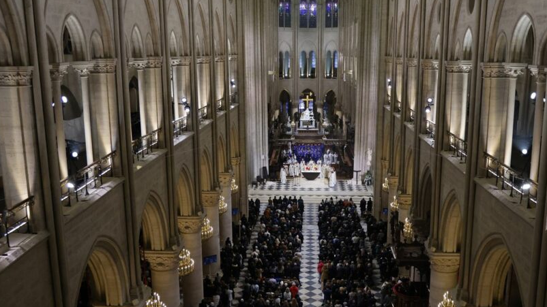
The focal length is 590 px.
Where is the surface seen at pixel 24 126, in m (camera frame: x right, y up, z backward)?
(-3.82, 0.42, -9.21)

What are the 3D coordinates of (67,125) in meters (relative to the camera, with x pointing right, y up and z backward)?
(-7.43, 1.00, -21.54)

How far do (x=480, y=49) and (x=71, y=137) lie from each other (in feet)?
48.0

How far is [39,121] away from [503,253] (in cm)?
956

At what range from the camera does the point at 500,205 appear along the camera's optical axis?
37.3ft

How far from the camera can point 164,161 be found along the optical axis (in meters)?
16.3

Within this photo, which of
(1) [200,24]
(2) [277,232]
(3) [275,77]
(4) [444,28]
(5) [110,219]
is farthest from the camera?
(3) [275,77]

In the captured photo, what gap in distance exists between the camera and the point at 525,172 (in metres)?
11.7

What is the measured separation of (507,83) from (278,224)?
1652 centimetres

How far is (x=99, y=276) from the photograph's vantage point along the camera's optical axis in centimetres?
1295

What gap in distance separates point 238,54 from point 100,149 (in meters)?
19.3

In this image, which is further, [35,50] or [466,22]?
[466,22]

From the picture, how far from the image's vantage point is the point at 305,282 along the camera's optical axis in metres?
23.7

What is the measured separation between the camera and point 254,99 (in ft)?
126

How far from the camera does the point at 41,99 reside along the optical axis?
9.39 meters

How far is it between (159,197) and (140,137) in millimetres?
1935

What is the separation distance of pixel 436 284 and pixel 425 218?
341cm

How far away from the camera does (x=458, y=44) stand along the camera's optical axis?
1539 centimetres

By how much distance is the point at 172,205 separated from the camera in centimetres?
1683

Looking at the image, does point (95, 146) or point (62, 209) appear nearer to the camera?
point (62, 209)

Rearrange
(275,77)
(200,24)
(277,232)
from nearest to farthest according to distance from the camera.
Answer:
(200,24) → (277,232) → (275,77)

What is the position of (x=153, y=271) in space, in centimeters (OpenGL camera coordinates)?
(-347, -343, -1702)

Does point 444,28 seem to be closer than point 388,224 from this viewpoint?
Yes
